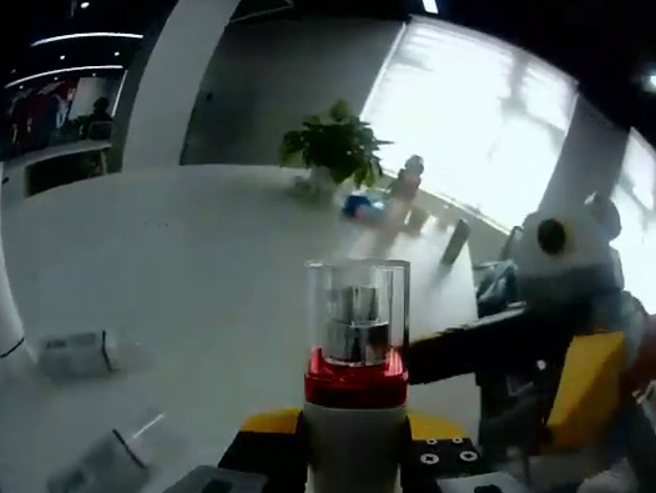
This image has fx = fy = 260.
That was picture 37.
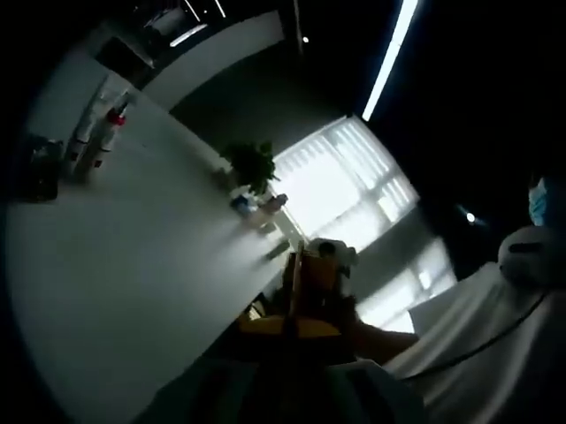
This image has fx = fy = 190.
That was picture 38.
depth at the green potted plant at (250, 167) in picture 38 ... 1030 millimetres
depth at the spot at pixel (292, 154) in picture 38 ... 2422 millimetres
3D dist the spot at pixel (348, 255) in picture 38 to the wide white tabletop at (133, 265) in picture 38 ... 351 millimetres
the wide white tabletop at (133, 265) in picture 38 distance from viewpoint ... 225 millimetres
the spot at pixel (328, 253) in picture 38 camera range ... 269 millimetres
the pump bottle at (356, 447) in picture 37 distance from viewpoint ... 72 millimetres
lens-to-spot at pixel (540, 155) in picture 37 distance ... 1517 millimetres
